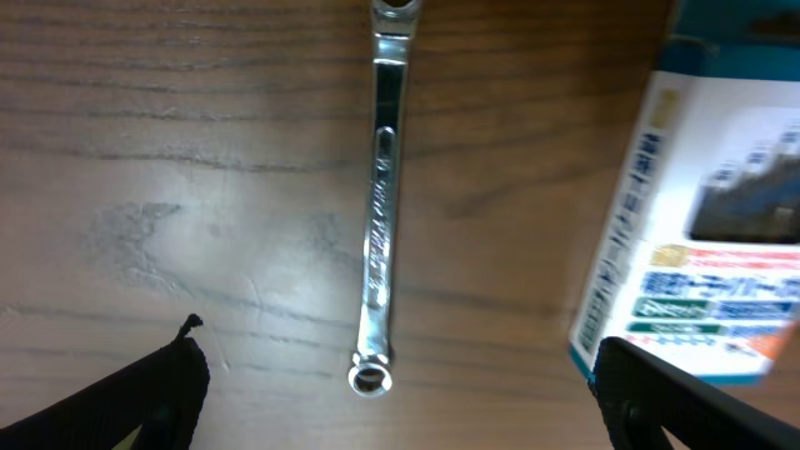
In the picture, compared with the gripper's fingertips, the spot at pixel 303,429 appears lower.
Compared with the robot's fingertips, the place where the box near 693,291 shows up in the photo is higher.
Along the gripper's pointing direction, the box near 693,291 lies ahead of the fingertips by 2.1 in.
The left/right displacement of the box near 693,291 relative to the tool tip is 4.3 in to the right.
